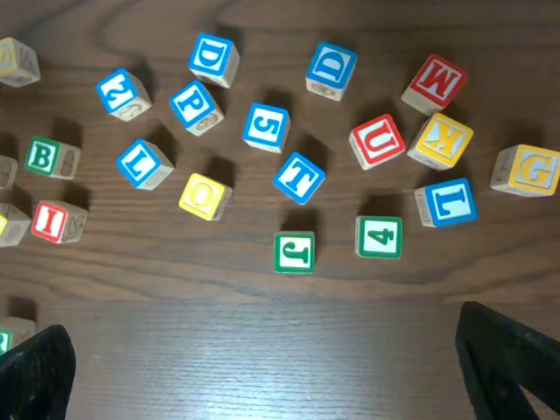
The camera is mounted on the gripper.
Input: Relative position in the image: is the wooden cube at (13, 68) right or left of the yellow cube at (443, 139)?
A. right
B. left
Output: B.
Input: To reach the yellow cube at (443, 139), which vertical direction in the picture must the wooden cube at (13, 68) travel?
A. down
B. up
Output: A.
